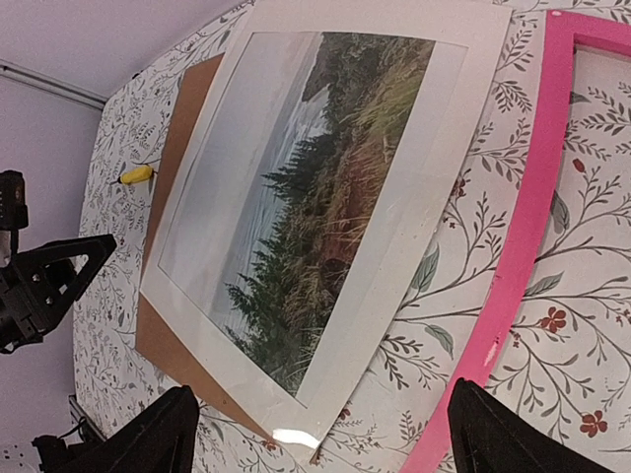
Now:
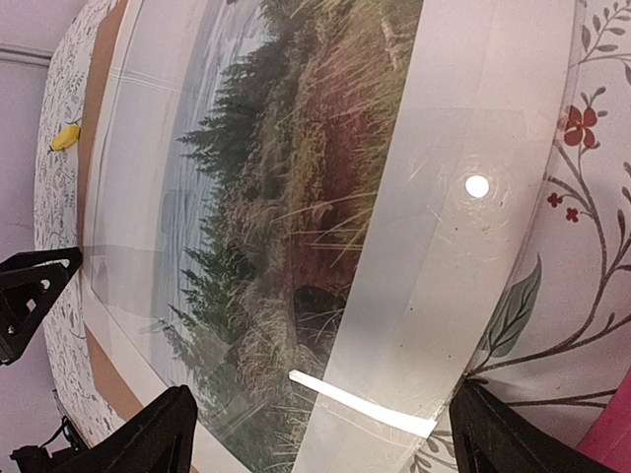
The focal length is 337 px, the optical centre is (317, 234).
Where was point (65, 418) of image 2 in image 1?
[83, 418]
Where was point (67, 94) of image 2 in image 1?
[133, 139]
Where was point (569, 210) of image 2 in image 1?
[451, 223]
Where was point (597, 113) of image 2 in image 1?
[466, 181]
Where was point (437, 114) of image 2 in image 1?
[394, 184]
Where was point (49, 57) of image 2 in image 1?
[103, 102]
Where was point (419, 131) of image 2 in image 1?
[386, 192]
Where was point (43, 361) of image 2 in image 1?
[66, 366]
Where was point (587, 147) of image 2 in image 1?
[459, 196]
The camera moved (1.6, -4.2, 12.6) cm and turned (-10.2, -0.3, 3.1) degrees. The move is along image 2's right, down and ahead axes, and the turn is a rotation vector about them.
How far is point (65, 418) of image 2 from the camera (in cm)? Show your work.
Same point in image 1: (83, 418)
Lens distortion: too large to triangulate
Estimated depth ~ 46.0 cm
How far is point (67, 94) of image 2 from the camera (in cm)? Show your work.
Same point in image 1: (133, 139)
Lens distortion: too large to triangulate
Estimated depth ~ 33.8 cm
